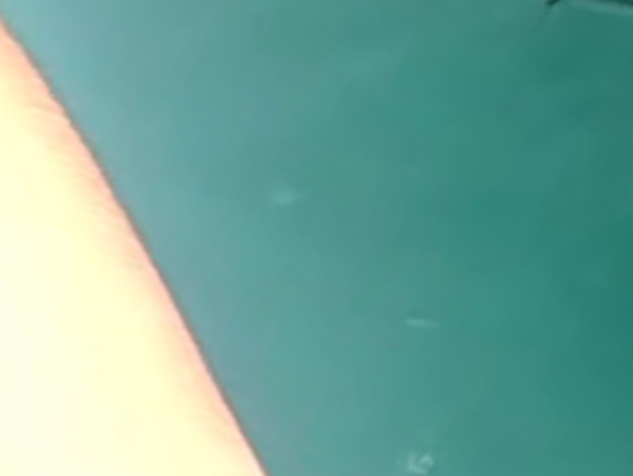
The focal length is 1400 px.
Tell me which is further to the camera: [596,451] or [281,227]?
[281,227]

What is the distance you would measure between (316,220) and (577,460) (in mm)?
82

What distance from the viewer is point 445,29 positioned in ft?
1.186

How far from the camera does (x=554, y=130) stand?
32.8cm

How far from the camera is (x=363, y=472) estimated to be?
261 millimetres

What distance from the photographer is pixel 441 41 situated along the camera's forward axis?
357 mm

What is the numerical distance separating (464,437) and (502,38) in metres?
0.131

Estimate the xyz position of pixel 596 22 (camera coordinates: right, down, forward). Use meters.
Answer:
(0.070, -0.054, 0.364)

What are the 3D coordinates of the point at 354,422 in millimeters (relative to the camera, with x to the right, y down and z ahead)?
(7, 36, 270)

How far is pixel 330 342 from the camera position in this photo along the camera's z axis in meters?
0.284

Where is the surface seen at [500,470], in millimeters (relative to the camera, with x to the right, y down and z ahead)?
(34, 43, 259)

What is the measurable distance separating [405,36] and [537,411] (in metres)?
0.125

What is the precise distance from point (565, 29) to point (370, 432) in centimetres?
14.0

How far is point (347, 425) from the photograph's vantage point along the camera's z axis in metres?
0.270

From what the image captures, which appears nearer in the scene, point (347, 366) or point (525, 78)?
point (347, 366)

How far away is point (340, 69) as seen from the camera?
35.2cm

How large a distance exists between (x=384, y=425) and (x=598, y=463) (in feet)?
0.131

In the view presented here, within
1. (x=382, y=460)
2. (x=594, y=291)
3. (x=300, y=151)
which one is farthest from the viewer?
(x=300, y=151)

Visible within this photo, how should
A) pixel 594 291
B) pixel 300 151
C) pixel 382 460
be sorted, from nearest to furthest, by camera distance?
1. pixel 382 460
2. pixel 594 291
3. pixel 300 151

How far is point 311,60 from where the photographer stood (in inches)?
14.08

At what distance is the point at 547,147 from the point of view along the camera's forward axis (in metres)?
0.322

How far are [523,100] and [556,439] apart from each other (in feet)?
0.336
